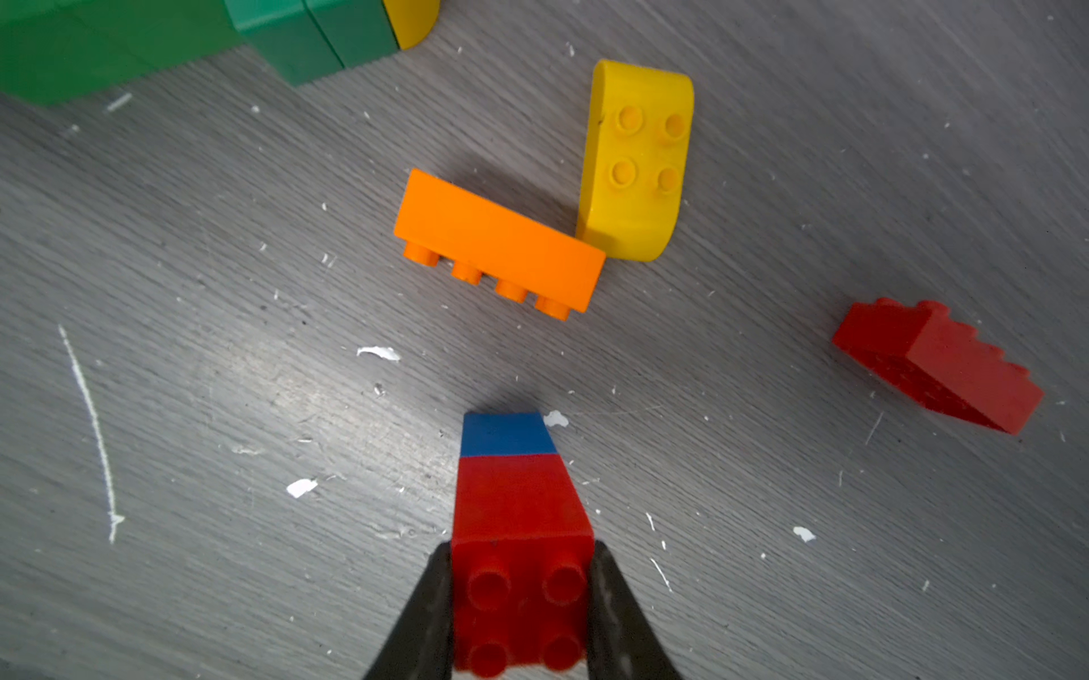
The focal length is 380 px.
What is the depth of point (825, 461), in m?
0.174
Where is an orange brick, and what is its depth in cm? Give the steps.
Location: (451, 225)
Endpoints: (400, 208), (593, 291)
Size in the image = √((593 − 400)² + (291 − 208)²) = 210 px
Real size ≈ 6.0 cm
Distance = focal length × real size / size in the image = 380 × 6.0 / 210 = 10.9 cm
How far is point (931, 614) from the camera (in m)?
0.196
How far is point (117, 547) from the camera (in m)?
0.144
